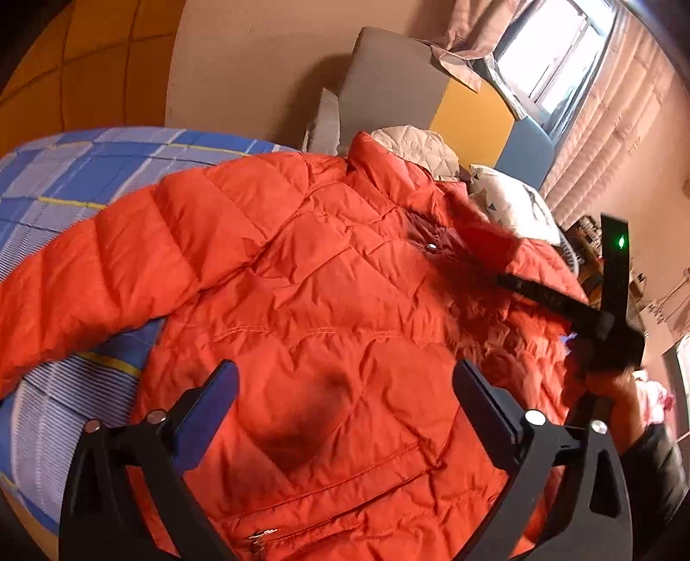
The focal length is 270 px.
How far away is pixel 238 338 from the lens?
16.0 cm

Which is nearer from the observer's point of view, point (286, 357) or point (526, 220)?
point (286, 357)

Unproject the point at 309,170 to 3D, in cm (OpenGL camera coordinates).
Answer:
(-3.9, 14.7, -30.1)

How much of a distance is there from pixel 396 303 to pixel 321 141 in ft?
1.51

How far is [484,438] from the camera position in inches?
3.13

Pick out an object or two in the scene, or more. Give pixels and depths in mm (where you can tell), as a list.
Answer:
- orange puffer jacket (301, 302): 186 mm
- window (561, 55)
- blue checked sheet (86, 172)

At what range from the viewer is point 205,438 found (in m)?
0.08

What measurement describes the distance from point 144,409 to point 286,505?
0.10m

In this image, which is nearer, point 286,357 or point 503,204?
point 286,357

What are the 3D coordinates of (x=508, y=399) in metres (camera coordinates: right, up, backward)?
(0.061, -0.040, -0.078)

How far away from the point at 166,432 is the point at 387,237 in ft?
0.87

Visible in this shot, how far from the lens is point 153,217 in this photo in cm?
18.3

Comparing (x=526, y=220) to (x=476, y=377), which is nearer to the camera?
(x=476, y=377)

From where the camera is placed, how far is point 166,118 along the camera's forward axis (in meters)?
0.97

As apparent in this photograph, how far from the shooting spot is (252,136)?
1.16 m

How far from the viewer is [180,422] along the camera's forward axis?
0.07 m

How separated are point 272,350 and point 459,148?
3.643 feet

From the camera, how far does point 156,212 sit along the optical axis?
0.19 m
